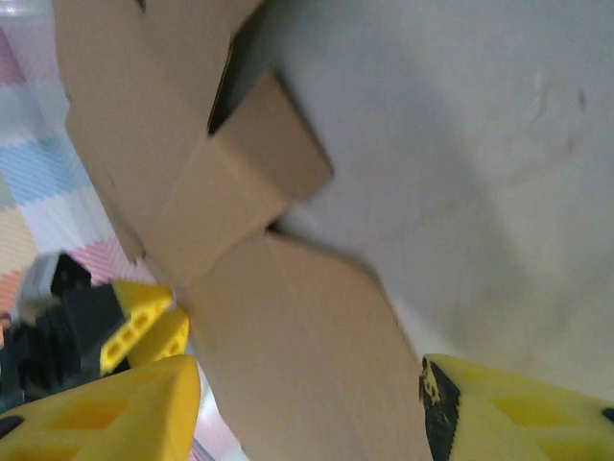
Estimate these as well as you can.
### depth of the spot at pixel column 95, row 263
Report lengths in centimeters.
59.4 cm

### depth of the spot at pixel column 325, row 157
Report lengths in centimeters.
10.8 cm

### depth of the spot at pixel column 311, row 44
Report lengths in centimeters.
9.6 cm

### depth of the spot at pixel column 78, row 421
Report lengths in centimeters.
7.0 cm

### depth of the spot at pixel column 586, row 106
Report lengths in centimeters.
5.8 cm

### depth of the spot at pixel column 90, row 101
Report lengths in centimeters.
27.6 cm

